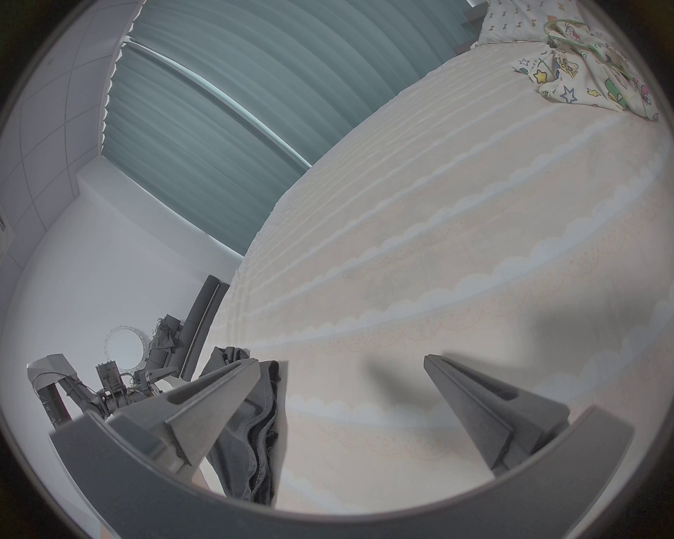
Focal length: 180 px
### Distance from camera: which is greater, pixel 223,229 or pixel 281,394?
A. pixel 281,394
B. pixel 223,229
B.

### Distance from camera: which is greater, pixel 352,105 or pixel 327,214?
A. pixel 327,214
B. pixel 352,105
B.

### Distance from camera: which is greater, pixel 289,380 or pixel 251,214?
A. pixel 289,380
B. pixel 251,214
B.

### Work out how far pixel 352,105 is from pixel 251,214.
A. 140.9 cm
B. 84.7 cm
C. 390.2 cm
D. 234.5 cm
A.

### How far from pixel 322,229 is pixel 281,394?
A. 27.3 cm
B. 4.7 cm
C. 15.2 cm
D. 8.5 cm
A.

### What's the range from the camera to pixel 322,229?
A. 33.8 cm
B. 18.3 cm
A.

### How far does pixel 223,229 sit from pixel 289,380?
A. 230.4 cm
B. 394.5 cm
C. 134.5 cm
A.

